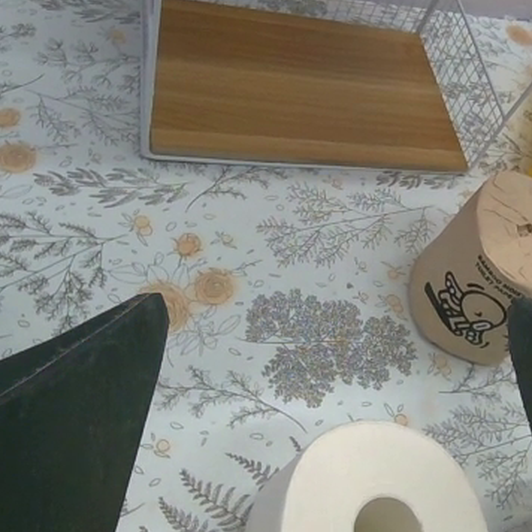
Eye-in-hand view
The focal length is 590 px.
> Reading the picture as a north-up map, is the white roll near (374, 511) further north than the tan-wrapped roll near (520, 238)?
no
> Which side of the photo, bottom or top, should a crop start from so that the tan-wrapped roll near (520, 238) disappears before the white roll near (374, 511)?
top
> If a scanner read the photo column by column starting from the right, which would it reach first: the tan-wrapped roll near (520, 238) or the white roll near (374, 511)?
the tan-wrapped roll
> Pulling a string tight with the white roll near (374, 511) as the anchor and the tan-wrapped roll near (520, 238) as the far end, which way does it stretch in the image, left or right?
right
